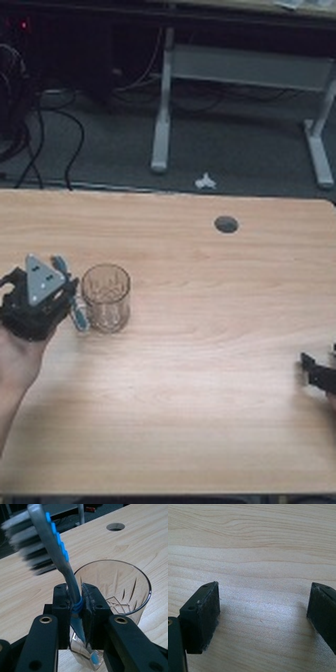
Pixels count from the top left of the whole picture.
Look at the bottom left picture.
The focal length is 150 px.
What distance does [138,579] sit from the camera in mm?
171

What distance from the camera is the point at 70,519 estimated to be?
6.766 ft

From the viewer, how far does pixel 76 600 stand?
9.5 cm

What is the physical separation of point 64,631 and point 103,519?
1.554 ft

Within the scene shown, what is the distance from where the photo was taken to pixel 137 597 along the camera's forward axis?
18.4 cm

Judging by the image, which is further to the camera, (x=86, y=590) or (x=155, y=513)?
(x=155, y=513)

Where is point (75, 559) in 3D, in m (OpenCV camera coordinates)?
(-0.021, -0.066, 0.355)

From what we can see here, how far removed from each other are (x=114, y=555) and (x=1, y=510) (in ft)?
5.29

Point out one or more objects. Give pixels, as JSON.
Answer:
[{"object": "glass", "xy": [121, 591]}, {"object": "toothbrush", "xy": [59, 556]}]

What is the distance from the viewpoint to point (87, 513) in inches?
85.61

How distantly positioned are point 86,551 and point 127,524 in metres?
0.17

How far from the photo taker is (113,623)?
7.3cm

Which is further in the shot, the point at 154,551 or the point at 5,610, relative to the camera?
the point at 154,551

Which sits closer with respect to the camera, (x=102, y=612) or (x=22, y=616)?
(x=102, y=612)

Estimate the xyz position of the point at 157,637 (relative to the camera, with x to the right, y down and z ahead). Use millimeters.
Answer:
(98, 67, 223)

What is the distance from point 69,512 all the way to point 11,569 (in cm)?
188.9

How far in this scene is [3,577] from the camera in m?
0.33

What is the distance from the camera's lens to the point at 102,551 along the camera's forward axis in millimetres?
370
